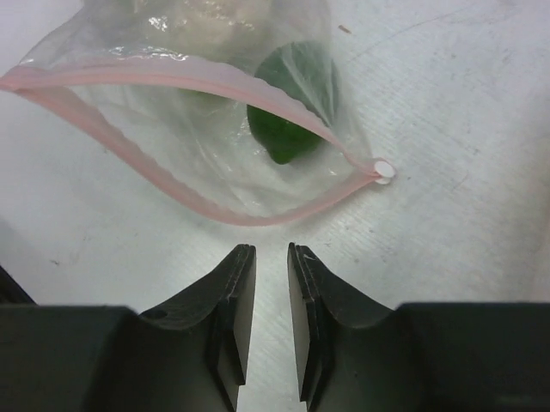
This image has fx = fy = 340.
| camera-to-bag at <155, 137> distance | 282mm |
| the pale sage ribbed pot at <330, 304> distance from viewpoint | not in the image |
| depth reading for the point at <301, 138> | 231mm |
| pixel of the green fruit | <282, 140> |
